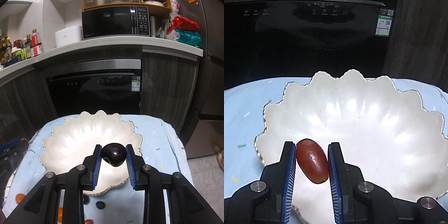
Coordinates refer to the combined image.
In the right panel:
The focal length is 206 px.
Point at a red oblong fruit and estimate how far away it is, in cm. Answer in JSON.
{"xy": [312, 161], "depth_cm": 10.8}
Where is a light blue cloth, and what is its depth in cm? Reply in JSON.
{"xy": [233, 122], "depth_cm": 34.2}
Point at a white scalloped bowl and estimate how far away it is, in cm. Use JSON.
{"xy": [367, 136], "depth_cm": 32.4}
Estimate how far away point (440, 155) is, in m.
0.248
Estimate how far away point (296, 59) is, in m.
0.607
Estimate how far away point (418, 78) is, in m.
0.649
